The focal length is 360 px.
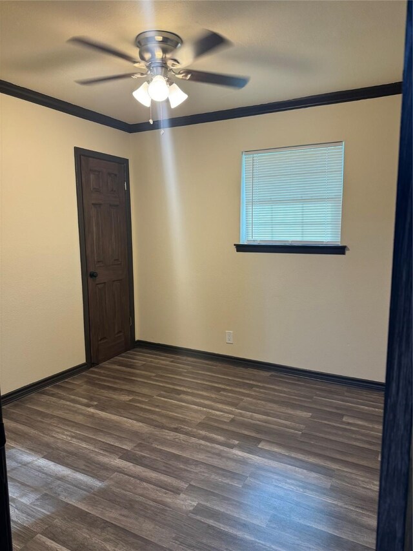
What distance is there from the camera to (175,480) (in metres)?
2.14

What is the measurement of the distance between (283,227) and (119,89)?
1898 millimetres

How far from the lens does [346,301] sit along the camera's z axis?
3.35 m

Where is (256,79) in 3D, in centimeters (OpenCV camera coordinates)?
(39, -152, 282)

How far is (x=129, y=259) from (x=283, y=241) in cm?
187

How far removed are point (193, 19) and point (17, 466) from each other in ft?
9.28

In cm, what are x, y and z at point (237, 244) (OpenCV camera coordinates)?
(32, -32, 377)

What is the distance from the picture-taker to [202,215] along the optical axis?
3951mm

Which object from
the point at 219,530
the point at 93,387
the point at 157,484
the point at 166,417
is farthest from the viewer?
the point at 93,387

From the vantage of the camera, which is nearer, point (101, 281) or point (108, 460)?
point (108, 460)

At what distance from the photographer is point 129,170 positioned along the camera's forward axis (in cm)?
430

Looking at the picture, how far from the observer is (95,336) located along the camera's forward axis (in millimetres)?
3955

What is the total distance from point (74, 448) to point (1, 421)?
1.62 metres

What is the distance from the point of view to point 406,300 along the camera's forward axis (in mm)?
617

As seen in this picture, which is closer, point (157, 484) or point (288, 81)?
point (157, 484)

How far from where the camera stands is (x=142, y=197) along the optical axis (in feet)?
14.1

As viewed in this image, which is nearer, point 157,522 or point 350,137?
point 157,522

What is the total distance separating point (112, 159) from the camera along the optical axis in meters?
4.04

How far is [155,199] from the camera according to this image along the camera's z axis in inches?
166

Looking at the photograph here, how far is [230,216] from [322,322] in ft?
4.57

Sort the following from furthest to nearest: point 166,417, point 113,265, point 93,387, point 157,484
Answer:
point 113,265, point 93,387, point 166,417, point 157,484

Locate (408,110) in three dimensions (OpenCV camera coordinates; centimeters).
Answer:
(33, -27, 60)

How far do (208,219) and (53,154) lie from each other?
162 cm
